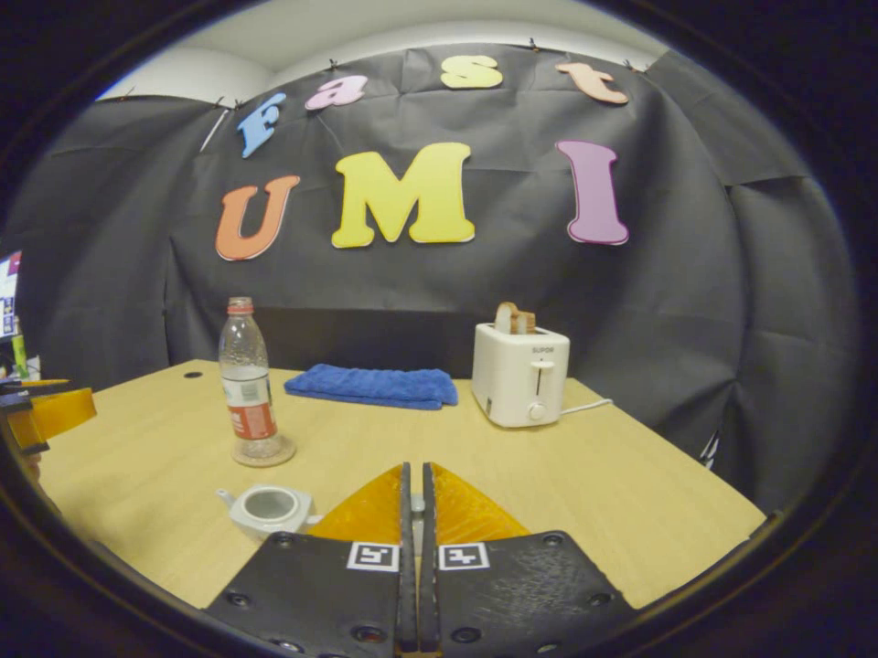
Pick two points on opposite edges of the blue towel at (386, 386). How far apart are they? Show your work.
True span ≈ 37.0 cm
Edges: (285, 382), (456, 390)
Span in the image = sqrt((456 - 285)^2 + (390 - 382)^2) = 171 px
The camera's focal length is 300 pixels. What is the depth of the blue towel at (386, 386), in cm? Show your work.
Depth = focal length * true span / span in the image = 300 * 37.0 / 171 = 64.9 cm
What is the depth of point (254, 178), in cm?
69.3
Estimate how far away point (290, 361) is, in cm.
81.3
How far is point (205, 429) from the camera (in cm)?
41.0
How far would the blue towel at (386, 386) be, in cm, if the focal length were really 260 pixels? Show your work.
Depth = focal length * true span / span in the image = 260 * 37.0 / 171 = 56.3 cm
